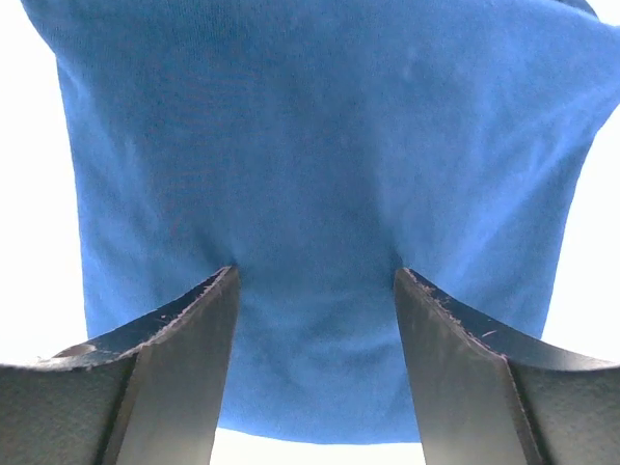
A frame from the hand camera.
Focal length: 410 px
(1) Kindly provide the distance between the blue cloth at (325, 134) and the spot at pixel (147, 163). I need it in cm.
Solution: Approximately 5.8 cm.
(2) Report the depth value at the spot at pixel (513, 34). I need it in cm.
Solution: Approximately 12.0 cm.
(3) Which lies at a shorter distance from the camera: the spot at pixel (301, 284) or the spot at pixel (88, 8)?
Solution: The spot at pixel (88, 8).
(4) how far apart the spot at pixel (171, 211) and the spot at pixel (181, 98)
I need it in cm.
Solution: Approximately 3.7 cm.
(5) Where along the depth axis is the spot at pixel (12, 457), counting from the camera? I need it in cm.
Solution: Approximately 4.7 cm.
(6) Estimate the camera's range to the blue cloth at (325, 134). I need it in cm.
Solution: Approximately 12.9 cm.
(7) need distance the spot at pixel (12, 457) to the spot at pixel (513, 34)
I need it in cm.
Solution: Approximately 14.7 cm.
